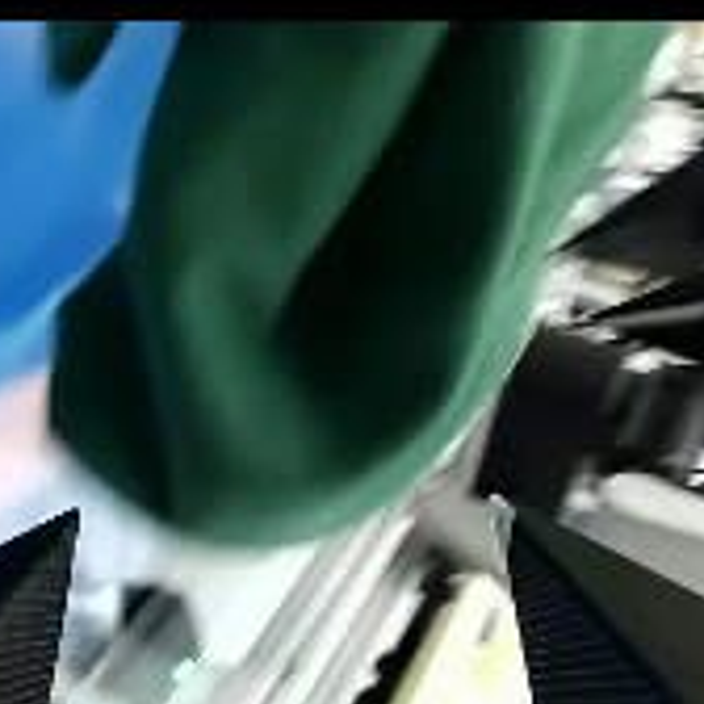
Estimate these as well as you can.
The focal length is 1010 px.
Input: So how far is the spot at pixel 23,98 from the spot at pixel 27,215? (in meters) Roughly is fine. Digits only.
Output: 0.02
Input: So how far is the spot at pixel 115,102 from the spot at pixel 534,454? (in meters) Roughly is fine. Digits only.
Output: 0.55
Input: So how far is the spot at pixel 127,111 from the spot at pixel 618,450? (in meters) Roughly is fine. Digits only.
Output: 0.54
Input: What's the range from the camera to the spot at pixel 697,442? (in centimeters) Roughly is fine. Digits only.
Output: 67
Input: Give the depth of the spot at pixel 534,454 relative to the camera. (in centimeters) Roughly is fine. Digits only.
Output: 70
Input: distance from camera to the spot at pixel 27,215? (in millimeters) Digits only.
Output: 180
